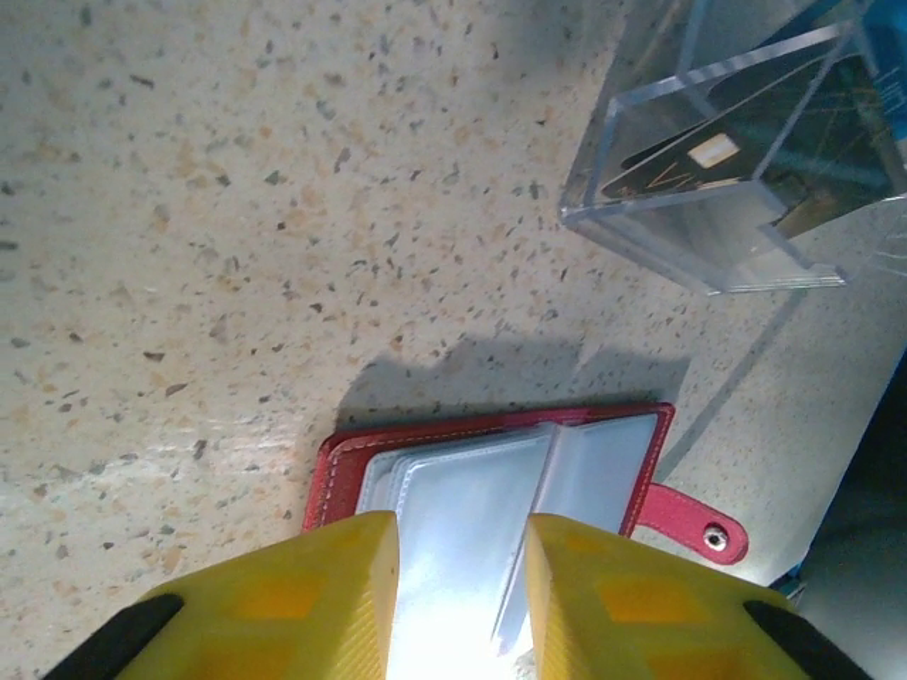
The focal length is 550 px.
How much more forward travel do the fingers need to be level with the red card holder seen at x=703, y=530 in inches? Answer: 4in
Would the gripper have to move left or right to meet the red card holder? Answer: right
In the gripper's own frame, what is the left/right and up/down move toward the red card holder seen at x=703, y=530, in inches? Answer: 4in right, 4in down
